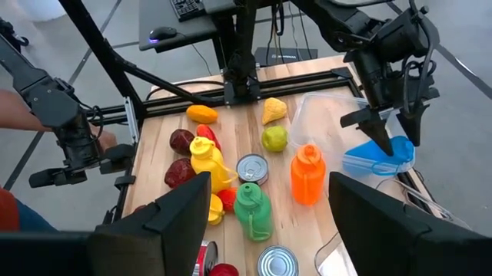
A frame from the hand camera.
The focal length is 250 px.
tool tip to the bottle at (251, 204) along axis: 0.277 m
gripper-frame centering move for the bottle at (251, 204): left: 0.001 m, then down: 0.209 m
